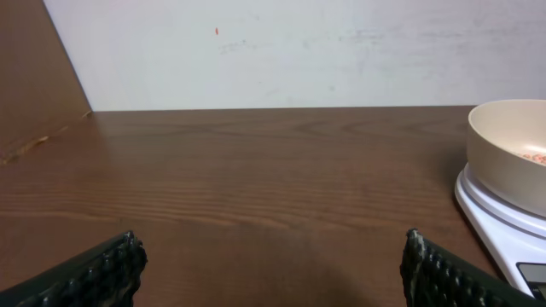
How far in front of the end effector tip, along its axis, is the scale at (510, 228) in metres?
Approximately 0.138 m
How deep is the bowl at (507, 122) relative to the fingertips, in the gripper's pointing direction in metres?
Approximately 0.248 m
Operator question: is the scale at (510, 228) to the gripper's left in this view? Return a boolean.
False
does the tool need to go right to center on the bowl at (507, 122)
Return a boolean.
True
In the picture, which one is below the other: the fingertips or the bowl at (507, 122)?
The fingertips
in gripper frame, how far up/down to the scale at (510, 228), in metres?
Down 0.111 m
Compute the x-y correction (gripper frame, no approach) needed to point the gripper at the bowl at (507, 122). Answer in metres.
Right 0.284 m, then down 0.040 m
